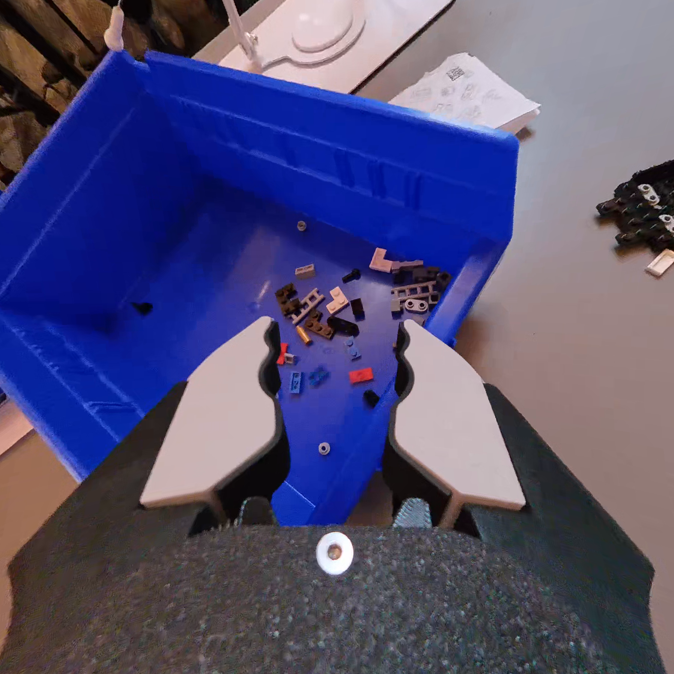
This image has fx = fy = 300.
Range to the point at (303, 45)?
30.4 cm.
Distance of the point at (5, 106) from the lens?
170.1 cm.
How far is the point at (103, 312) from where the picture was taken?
28.4 cm.
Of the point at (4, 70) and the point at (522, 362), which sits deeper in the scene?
The point at (4, 70).
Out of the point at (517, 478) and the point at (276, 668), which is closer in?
The point at (276, 668).
